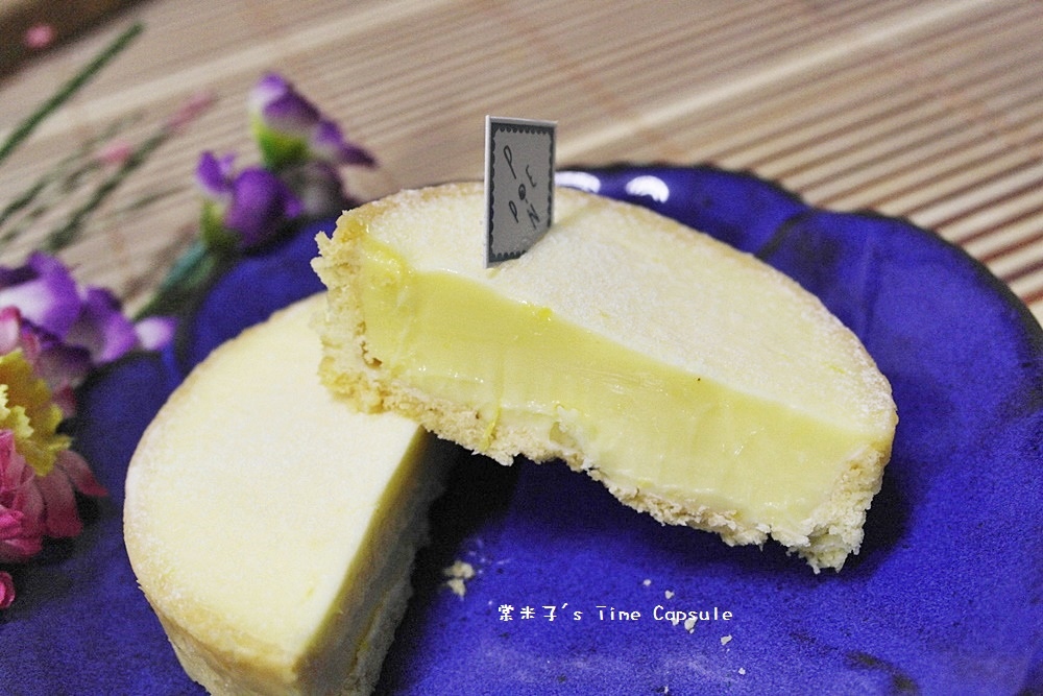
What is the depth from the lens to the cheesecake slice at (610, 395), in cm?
19.1
